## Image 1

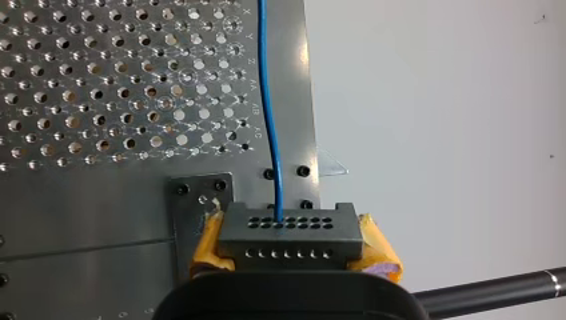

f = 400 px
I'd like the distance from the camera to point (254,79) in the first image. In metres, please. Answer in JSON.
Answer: {"estimate_m": 0.337}
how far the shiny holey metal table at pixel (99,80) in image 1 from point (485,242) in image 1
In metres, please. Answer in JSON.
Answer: {"estimate_m": 0.397}
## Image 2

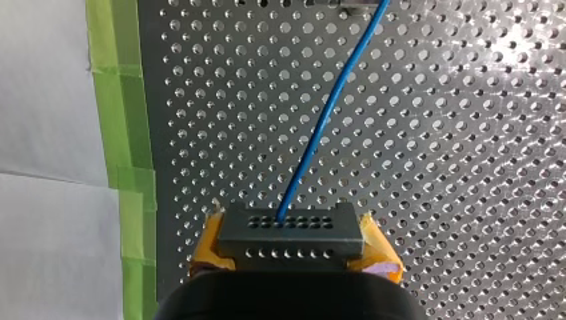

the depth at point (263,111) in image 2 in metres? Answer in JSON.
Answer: {"estimate_m": 0.379}
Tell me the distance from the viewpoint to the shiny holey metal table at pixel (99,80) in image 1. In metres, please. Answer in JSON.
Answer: {"estimate_m": 0.314}
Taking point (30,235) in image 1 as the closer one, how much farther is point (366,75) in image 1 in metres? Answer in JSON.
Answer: {"estimate_m": 0.060}
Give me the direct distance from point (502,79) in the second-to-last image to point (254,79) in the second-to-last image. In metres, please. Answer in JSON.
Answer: {"estimate_m": 0.250}
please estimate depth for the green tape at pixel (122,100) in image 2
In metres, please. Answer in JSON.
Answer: {"estimate_m": 0.391}
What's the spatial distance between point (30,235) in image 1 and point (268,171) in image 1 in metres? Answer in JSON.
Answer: {"estimate_m": 0.190}
